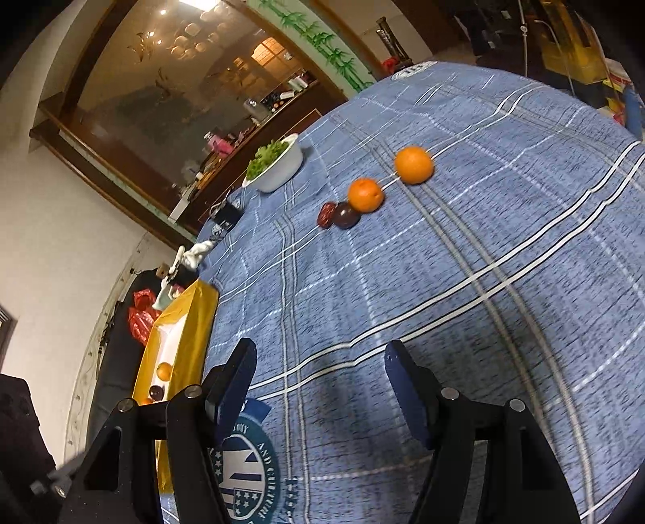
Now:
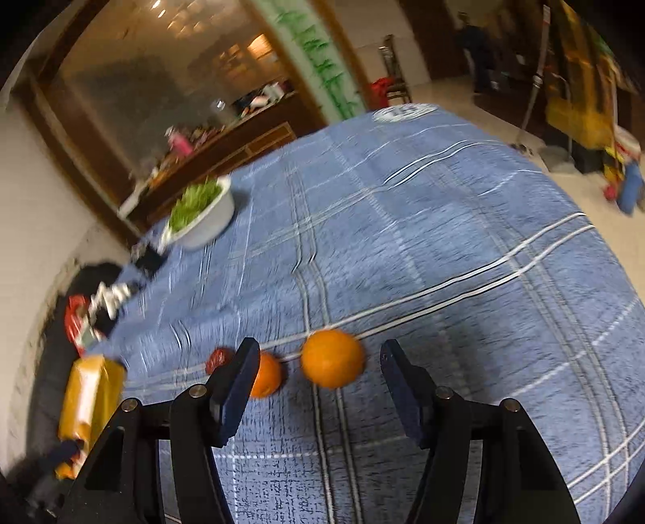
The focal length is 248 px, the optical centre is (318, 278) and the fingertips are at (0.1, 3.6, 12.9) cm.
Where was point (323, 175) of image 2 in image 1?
[369, 116]
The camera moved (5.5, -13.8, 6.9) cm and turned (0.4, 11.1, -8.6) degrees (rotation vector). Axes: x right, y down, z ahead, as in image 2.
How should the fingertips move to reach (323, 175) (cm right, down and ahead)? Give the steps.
Match in image 1: (369, 116)
Lens distortion: too large to triangulate
Depth ~ 32.1 cm
Right of the camera ~ 0.6 cm
Down from the camera ~ -14.2 cm
Offset = (right, down, depth) - fingertips = (0.6, -14.2, 32.1) - (0.1, 3.6, 12.9) = (0.5, -17.8, 19.2) cm
Between the fingers? no
